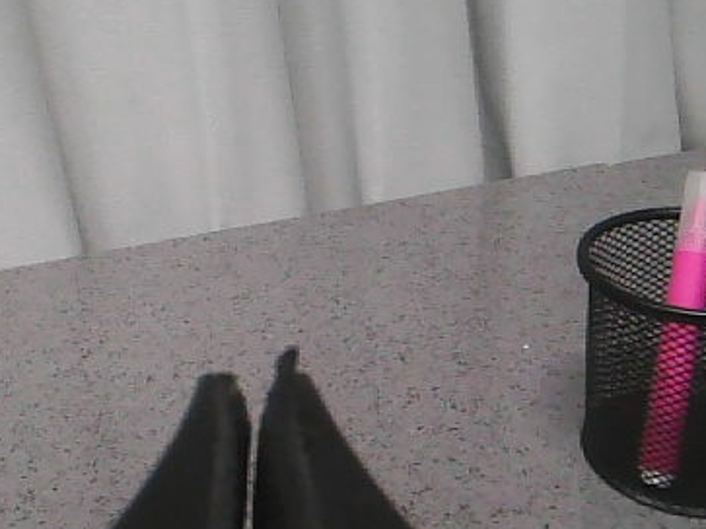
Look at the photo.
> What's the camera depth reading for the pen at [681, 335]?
37.4 cm
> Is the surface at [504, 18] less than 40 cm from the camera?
No
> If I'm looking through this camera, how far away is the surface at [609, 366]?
41.2 cm
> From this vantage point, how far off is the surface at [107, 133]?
63.2 cm
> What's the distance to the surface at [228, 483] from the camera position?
8.7 cm
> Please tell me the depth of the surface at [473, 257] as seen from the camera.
60.8 cm
